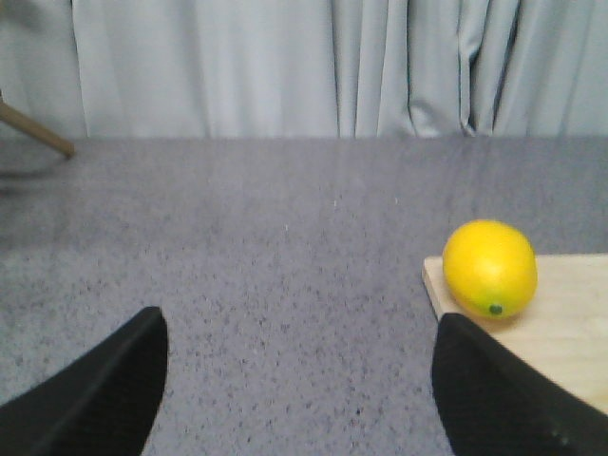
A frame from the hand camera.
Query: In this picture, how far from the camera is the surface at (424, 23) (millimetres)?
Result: approximately 633 mm
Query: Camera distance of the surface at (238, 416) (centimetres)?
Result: approximately 30.9 cm
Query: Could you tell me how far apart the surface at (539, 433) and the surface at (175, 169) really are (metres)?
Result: approximately 0.594 m
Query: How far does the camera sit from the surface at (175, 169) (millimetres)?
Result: approximately 621 mm
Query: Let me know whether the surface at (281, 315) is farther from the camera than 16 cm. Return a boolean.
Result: true
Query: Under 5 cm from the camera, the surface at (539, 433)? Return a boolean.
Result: false
